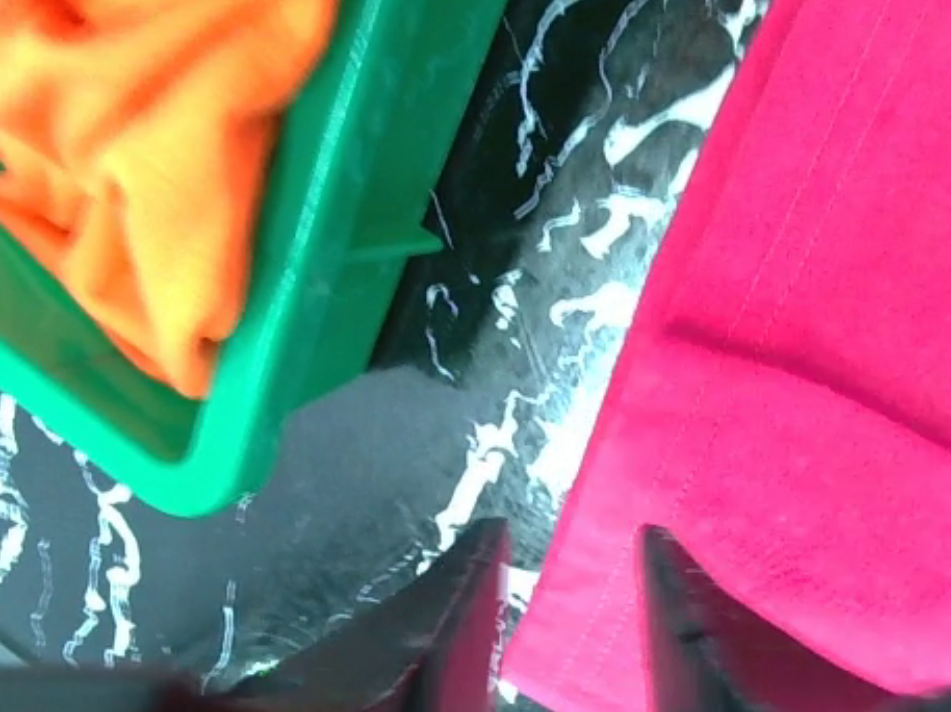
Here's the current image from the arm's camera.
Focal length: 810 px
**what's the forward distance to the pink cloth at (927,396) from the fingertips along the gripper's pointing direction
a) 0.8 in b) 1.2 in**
b

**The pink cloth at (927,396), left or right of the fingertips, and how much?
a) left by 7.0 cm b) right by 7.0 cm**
b

